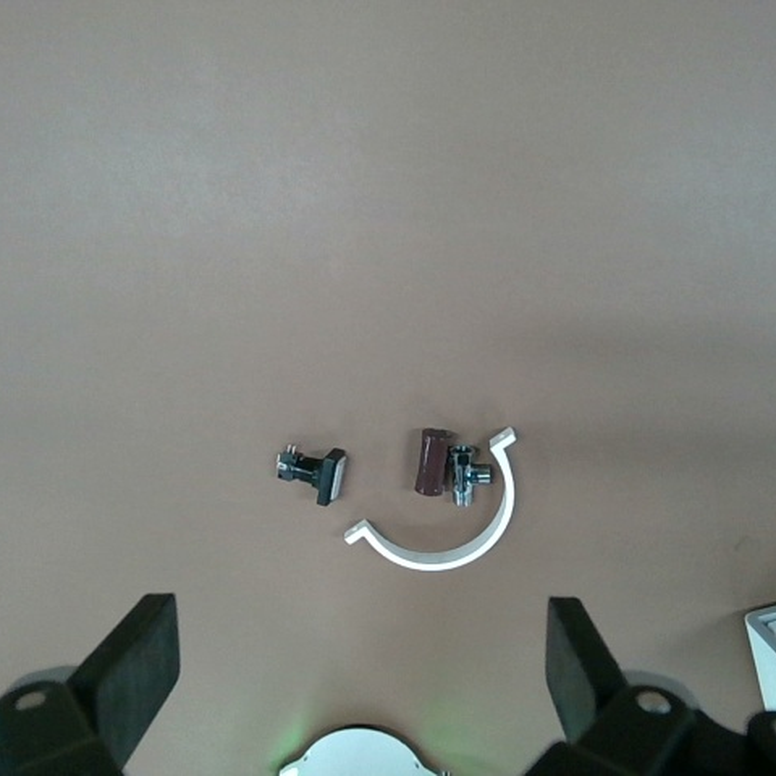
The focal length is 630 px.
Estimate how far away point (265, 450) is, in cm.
62.7
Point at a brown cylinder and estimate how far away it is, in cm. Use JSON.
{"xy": [434, 437], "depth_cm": 60.0}
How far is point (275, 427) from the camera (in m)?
0.621
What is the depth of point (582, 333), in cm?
59.4
